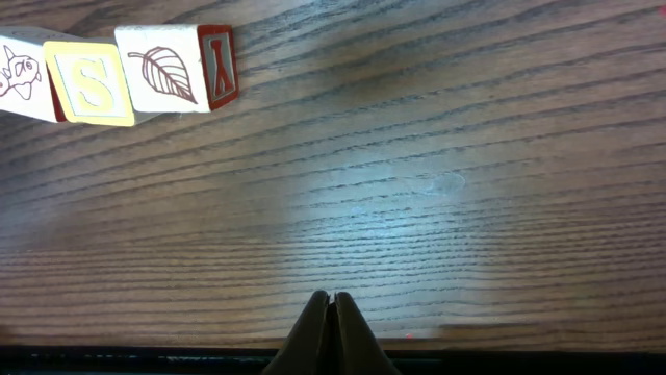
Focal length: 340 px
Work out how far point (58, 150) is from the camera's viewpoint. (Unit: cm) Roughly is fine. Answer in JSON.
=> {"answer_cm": 18}
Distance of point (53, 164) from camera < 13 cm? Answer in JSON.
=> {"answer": false}
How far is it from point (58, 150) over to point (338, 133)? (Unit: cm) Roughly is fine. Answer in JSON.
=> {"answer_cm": 15}
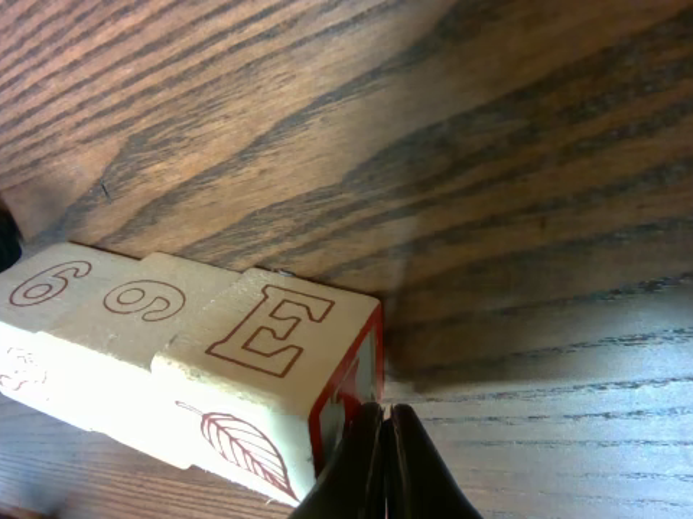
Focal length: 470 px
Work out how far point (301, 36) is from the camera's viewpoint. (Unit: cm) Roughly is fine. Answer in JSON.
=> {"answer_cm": 7}
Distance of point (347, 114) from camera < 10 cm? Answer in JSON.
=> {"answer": true}
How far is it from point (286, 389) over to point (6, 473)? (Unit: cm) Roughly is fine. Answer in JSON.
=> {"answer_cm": 31}
